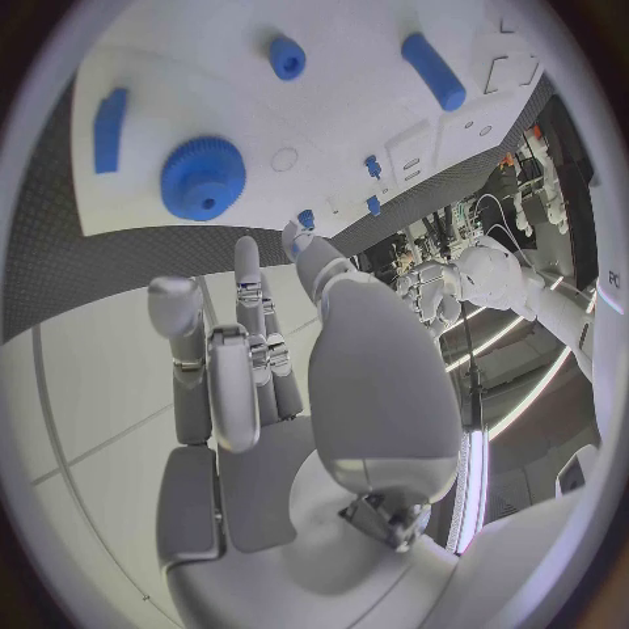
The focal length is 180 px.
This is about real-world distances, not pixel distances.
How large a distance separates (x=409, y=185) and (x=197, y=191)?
1.087ft

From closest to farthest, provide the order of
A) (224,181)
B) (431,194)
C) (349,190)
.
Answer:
(224,181)
(349,190)
(431,194)

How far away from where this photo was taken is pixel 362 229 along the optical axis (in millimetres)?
448

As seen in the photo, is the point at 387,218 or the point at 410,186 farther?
the point at 387,218

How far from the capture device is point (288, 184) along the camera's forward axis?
162 mm

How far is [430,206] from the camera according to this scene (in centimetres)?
44.5

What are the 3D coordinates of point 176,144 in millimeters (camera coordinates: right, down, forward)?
(-78, -80, 68)

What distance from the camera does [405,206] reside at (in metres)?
0.379

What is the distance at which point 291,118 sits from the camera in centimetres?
9.1

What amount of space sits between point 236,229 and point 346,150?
149 mm

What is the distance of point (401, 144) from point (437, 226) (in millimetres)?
748

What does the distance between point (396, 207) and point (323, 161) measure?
1.003 feet

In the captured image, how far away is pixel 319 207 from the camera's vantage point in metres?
0.237

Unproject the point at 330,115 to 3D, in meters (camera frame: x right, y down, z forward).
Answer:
(0.016, -0.117, 0.098)

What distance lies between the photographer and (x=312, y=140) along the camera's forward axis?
119 millimetres

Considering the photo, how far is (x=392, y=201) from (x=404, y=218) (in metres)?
0.202

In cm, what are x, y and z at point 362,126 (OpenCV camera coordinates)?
(4.6, -13.0, 11.6)

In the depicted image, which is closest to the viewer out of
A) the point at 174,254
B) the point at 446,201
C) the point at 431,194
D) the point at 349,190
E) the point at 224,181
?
the point at 224,181

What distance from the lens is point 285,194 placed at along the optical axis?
0.177m

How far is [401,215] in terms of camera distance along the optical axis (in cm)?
44.3

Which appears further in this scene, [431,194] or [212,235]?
[431,194]

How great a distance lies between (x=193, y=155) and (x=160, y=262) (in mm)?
156

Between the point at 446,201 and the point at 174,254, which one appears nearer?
the point at 174,254
